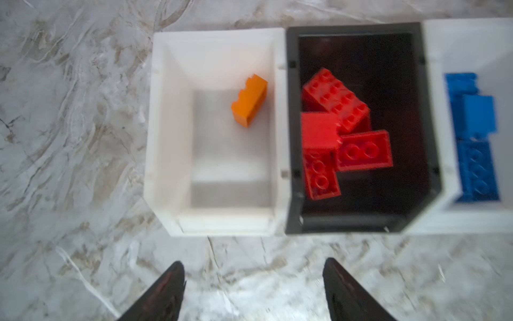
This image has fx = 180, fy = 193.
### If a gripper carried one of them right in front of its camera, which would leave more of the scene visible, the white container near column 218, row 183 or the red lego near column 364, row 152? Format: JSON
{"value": "the red lego"}

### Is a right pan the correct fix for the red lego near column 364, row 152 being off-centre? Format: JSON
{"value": "yes"}

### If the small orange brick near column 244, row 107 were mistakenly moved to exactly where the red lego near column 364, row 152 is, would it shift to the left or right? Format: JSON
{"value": "right"}

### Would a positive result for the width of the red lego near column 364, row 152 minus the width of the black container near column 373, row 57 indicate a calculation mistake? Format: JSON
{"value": "yes"}

